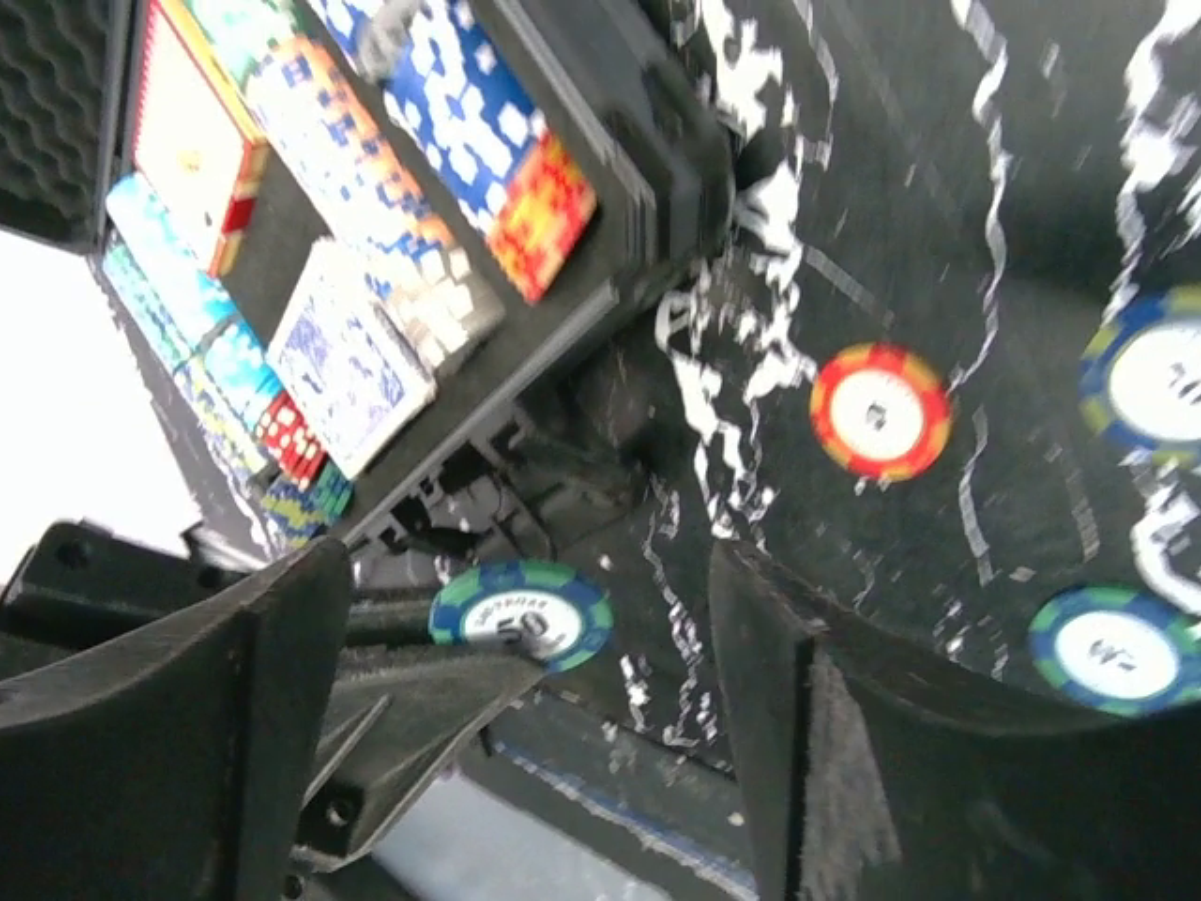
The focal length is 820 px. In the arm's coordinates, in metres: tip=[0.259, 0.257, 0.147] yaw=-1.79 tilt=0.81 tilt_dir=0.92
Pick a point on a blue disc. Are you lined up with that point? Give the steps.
Blue disc: pixel (1121, 656)
Going straight down, the gripper lands at: (850, 342)
Error right in the picture ≈ 0.090 m
Error up in the picture ≈ -0.063 m
Picture right, in the arm's axes = (cos(yaw), sin(yaw)) = (cos(-1.79), sin(-1.79)) = (-0.217, -0.976)
Picture up, in the arm's axes = (-sin(yaw), cos(yaw)) = (0.976, -0.217)
Move = error right × picture right + error up × picture up = 0.090 × (-0.217, -0.976) + (-0.063) × (0.976, -0.217) = (-0.081, -0.074) m
Target = tip + move = (0.259, 0.257) + (-0.081, -0.074) = (0.178, 0.183) m
Length of the move = √((-0.081)² + (-0.074)²) = 0.110 m
Lined up (within 0.02 m)? 0.110 ≥ 0.02, so no
